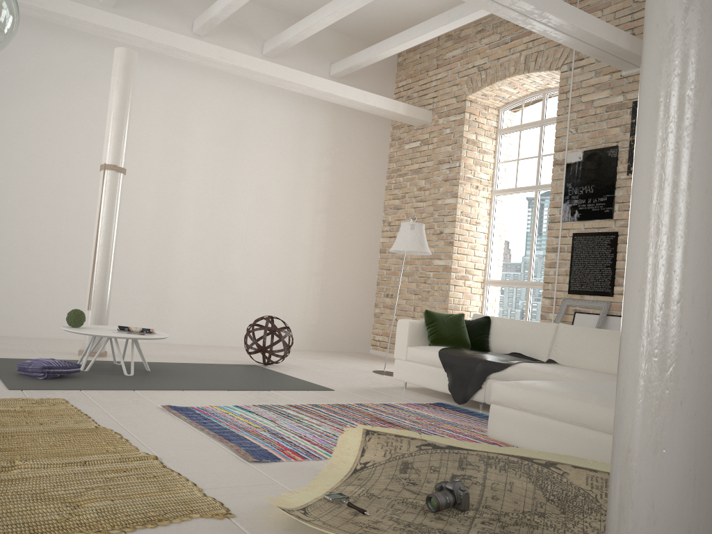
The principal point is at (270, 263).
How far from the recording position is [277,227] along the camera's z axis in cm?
887

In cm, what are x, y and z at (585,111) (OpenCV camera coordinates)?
(351, -170, 692)

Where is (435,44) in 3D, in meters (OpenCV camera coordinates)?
(2.44, -3.25, 9.16)

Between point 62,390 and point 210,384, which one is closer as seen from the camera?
point 62,390

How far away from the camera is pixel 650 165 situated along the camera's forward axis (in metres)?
1.47

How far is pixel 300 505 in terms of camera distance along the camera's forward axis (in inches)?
94.7

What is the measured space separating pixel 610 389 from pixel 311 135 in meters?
6.30

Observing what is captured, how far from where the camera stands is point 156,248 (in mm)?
7989

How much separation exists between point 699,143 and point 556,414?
90.7 inches

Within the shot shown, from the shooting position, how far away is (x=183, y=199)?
8.16 metres

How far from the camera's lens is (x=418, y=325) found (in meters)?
6.03

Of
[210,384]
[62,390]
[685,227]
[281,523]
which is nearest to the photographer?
[685,227]

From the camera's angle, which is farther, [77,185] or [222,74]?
[222,74]

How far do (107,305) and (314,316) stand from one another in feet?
12.4

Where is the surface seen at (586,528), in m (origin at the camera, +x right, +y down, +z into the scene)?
(1.25, 1.05, 2.46)

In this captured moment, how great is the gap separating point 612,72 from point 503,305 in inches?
126

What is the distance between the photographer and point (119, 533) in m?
2.00

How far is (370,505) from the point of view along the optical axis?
2.52m

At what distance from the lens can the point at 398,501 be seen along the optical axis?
2595mm

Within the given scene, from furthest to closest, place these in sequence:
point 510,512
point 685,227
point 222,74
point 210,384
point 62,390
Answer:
1. point 222,74
2. point 210,384
3. point 62,390
4. point 510,512
5. point 685,227

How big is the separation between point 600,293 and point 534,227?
179cm

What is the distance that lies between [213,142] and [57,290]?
2.81 m

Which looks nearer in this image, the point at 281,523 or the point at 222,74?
the point at 281,523
